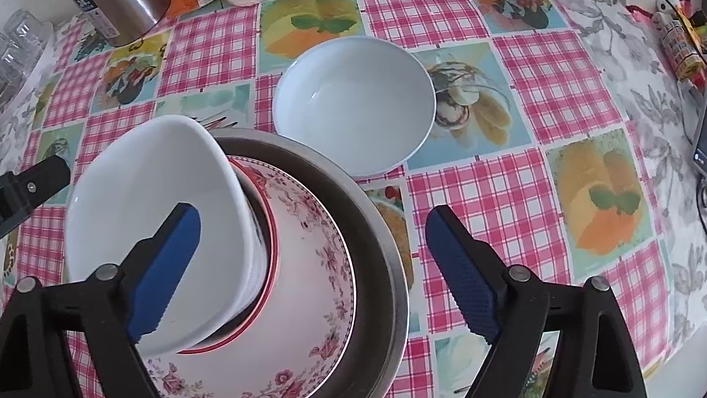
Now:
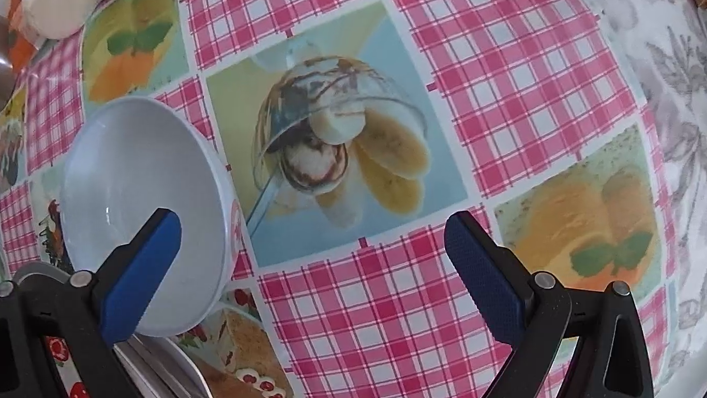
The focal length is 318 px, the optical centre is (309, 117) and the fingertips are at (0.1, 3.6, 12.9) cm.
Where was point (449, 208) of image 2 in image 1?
[522, 146]
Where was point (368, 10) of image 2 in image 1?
[480, 45]
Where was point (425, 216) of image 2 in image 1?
[510, 148]
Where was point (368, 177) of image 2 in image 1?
[480, 124]
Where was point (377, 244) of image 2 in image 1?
[484, 159]
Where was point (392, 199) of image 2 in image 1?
[492, 137]
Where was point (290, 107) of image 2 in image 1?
[437, 83]
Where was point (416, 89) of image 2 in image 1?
[504, 86]
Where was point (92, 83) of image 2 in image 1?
[272, 41]
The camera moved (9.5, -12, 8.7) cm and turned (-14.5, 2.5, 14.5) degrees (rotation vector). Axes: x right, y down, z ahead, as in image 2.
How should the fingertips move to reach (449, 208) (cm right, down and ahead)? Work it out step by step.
Same point in image 1: (522, 146)
Lens distortion: too large to triangulate
Depth by eye ≈ 13.8 cm
Right of the camera ≈ 6.7 cm
Down from the camera ≈ 4.4 cm
Offset = (right, down, depth) - fingertips = (6.7, 4.4, 13.8) - (0.1, 3.6, 12.9) = (6.6, 0.8, 0.9) cm
If I closed now, would that point be between the fingertips? no
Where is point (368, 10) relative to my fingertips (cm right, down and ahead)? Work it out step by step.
Same point in image 1: (480, 45)
Lens distortion: too large to triangulate
Depth by eye ≈ 16.8 cm
Right of the camera ≈ 3.3 cm
Down from the camera ≈ -6.0 cm
Offset = (right, down, depth) - fingertips = (3.3, -6.0, 16.8) - (0.1, 3.6, 12.9) = (3.2, -9.6, 3.9) cm
If I closed now, would that point be between the fingertips? no
